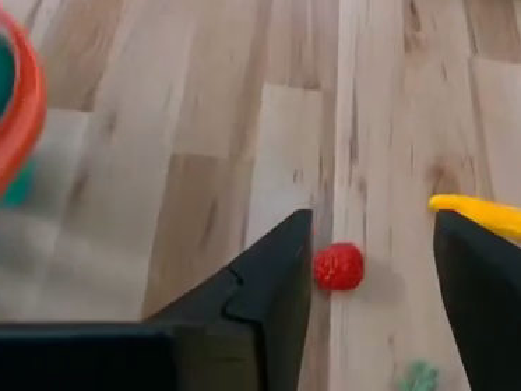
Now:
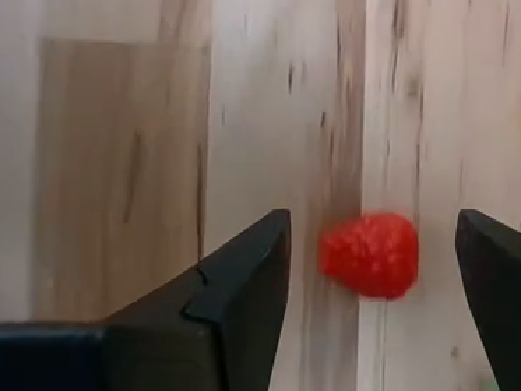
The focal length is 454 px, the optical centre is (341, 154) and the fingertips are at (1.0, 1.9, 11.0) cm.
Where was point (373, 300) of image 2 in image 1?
[339, 301]
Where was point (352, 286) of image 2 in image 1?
[326, 289]
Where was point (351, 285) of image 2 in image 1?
[325, 288]
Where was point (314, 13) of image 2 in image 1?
[308, 147]
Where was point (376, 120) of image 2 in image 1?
[340, 200]
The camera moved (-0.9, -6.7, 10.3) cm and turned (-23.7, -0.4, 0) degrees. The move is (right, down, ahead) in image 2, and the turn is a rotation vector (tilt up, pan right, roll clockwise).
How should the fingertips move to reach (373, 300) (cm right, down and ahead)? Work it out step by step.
In image 1: (339, 301)
Lens distortion: small
Without the rotation = (339, 301) rotated by (23.7, 0.4, 0) degrees = (342, 108)
Parallax in y = 108 − 300 = -192 px
Pixels from centre = 108 − 154 = -46 px
Depth = (focal length × move down − pixels from centre × move ahead) ÷ parallax = (454 × (-6.7) − (-46) × 10.3) ÷ (-192) = (-3041.8 − (-473.8)) ÷ (-192) = -2568 ÷ (-192) = 13.4 cm
Right of the camera = (x − centre x) × depth ÷ focal length = (373 − 341) × 13.4 ÷ 454 = 0.9 cm
Down from the camera = (y − centre y) × depth ÷ focal length = (300 − 154) × 13.4 ÷ 454 = 4.3 cm
From the fingertips = (right, down, depth) − fingertips = (0.9, 4.3, 13.4) − (1.0, 1.9, 11.0) = (-0.1, 2.4, 2.4) cm
If I closed now, would that point be between the fingertips? no
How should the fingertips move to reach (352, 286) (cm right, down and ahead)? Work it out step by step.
In image 1: (326, 289)
Lens distortion: small
Without the rotation = (326, 289) rotated by (23.7, 0.4, 0) degrees = (330, 97)
Parallax in y = 97 − 286 = -189 px
Pixels from centre = 97 − 154 = -57 px
Depth = (focal length × move down − pixels from centre × move ahead) ÷ parallax = (454 × (-6.7) − (-57) × 10.3) ÷ (-189) = (-3041.8 − (-587.1)) ÷ (-189) = -2454.7 ÷ (-189) = 13.0 cm
Right of the camera = (x − centre x) × depth ÷ focal length = (352 − 341) × 13.0 ÷ 454 = 0.3 cm
Down from the camera = (y − centre y) × depth ÷ focal length = (286 − 154) × 13.0 ÷ 454 = 3.8 cm
From the fingertips = (right, down, depth) − fingertips = (0.3, 3.8, 13.0) − (1.0, 1.9, 11.0) = (-0.7, 1.9, 2.0) cm
If I closed now, would that point be between the fingertips? no
